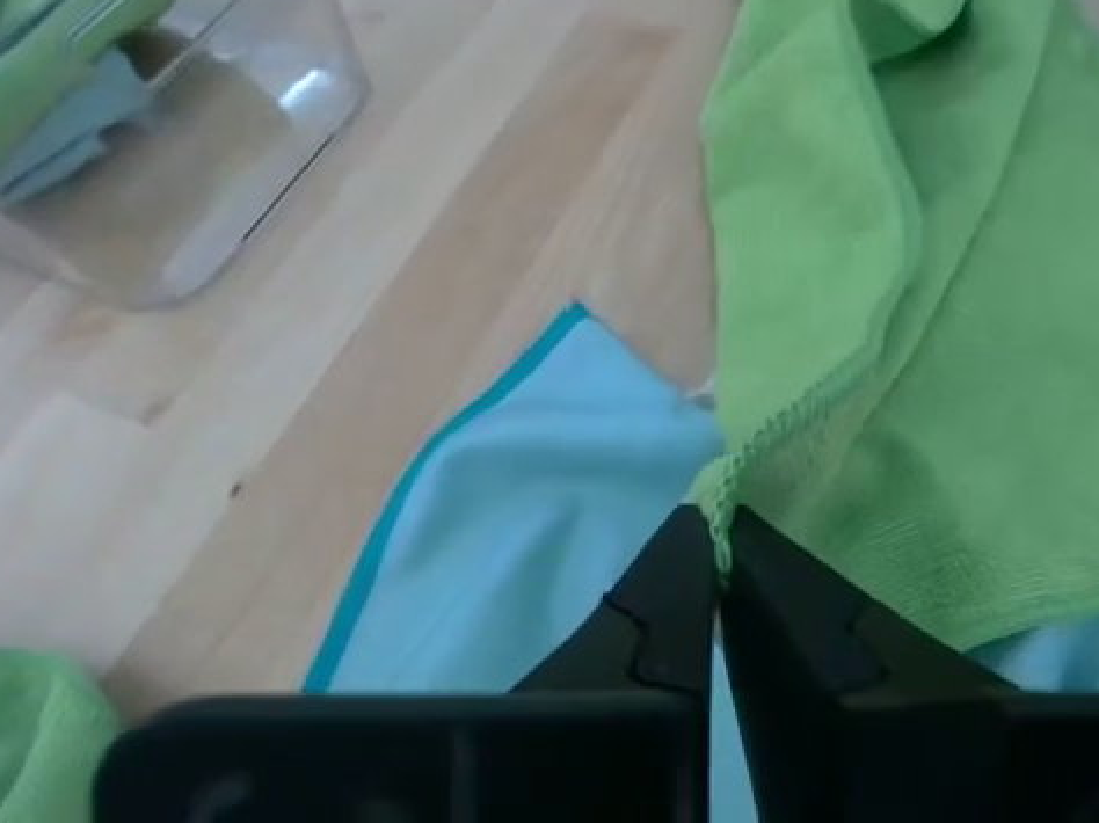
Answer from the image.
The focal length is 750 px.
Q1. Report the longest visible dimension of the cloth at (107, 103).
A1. About 78 mm.

